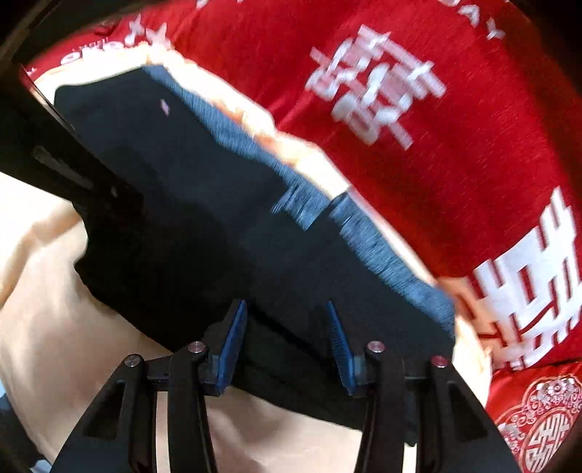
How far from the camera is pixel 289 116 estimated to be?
235mm

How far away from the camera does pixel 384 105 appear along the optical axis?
178 mm

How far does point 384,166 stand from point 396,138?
3.4 cm

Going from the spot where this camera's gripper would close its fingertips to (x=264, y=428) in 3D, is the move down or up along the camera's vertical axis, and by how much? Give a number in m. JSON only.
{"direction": "down", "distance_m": 0.071}

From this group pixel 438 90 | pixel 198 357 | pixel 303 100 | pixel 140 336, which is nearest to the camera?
pixel 198 357

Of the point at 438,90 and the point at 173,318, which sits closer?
the point at 173,318

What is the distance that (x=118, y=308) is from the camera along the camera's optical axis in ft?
0.334

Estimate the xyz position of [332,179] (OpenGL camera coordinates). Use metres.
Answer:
(0.051, 0.073, -0.240)

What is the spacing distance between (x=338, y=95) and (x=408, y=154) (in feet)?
0.320

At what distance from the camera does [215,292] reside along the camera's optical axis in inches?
4.93

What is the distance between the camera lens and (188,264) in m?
0.127

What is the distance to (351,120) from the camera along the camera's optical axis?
0.665 feet

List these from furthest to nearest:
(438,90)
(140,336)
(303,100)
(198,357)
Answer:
(303,100), (438,90), (140,336), (198,357)

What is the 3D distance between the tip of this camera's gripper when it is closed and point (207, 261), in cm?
5.7

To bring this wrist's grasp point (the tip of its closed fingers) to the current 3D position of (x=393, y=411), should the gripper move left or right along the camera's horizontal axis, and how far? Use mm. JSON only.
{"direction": "right", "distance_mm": 28}

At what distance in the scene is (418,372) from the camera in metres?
0.061

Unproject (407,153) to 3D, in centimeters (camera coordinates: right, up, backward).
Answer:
(12.1, 9.3, -18.8)

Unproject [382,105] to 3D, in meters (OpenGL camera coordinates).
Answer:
(0.097, 0.142, -0.179)

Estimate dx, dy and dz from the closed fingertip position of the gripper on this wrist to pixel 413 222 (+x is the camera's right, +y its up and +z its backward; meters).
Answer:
(0.141, 0.062, -0.092)

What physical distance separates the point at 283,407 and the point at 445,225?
9.05 inches

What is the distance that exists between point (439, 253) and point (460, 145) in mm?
126

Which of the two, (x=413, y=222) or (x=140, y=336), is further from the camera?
(x=413, y=222)

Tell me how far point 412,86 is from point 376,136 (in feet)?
0.243

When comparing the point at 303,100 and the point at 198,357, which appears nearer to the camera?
the point at 198,357

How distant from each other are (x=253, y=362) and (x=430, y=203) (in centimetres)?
22.0

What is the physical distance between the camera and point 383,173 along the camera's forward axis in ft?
0.702

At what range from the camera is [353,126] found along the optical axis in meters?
0.204
